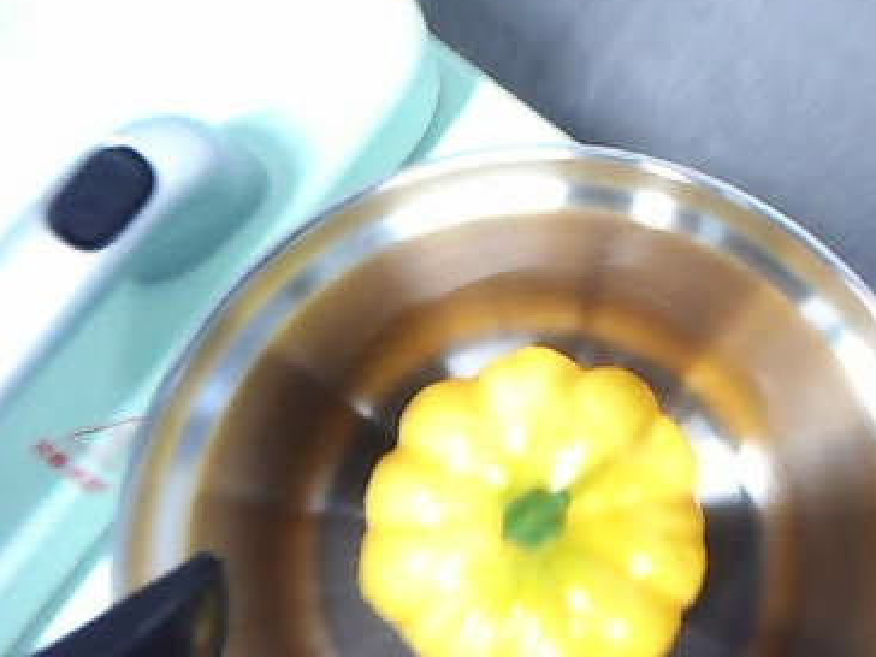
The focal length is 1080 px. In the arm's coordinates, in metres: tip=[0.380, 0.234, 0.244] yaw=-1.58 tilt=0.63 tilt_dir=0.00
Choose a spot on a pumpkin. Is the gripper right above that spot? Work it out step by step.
Pumpkin: pixel (535, 528)
Spot straight below the gripper: (559, 600)
Offset right in the picture ~ -0.005 m
Offset up in the picture ~ 0.014 m
Picture right, in the arm's axes = (cos(yaw), sin(yaw)) = (cos(-1.58), sin(-1.58)) = (-0.009, -1.000)
Picture up, in the arm's axes = (-sin(yaw), cos(yaw)) = (1.000, -0.009)
Move = offset right * picture right + offset up * picture up = -0.005 * (-0.009, -1.000) + 0.014 * (1.000, -0.009) = (0.014, 0.005) m
Goal = tip + move = (0.380, 0.234) + (0.014, 0.005) = (0.394, 0.239) m
Distance to move = sqrt(0.014**2 + 0.005**2) = 0.015 m
Lined up (within 0.02 m)? 0.015 < 0.02, so yes
